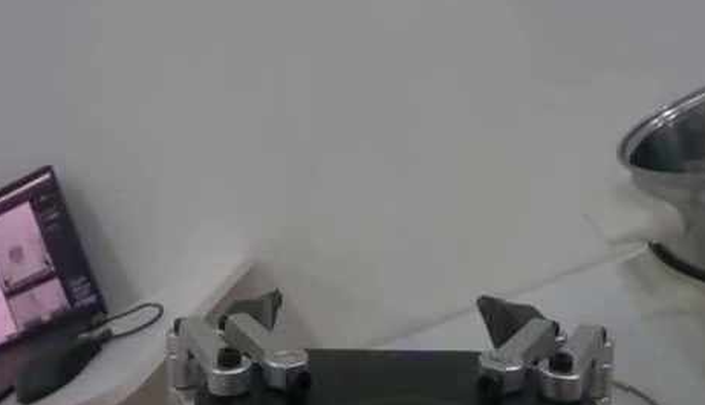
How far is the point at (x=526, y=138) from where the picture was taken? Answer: 26 inches.
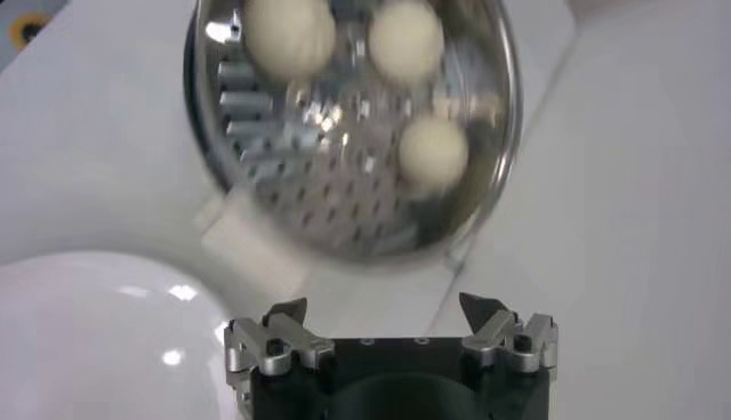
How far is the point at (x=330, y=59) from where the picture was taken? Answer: 14 inches.
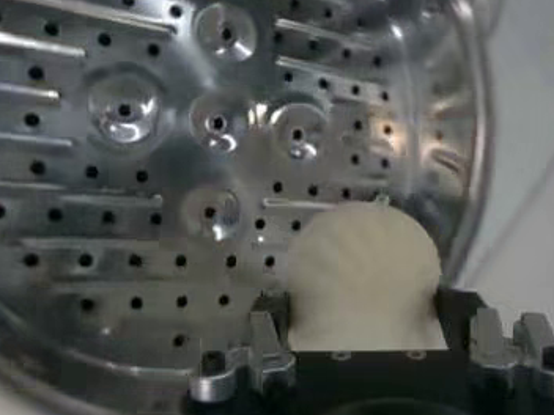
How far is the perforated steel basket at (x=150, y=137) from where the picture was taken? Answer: 12 inches.
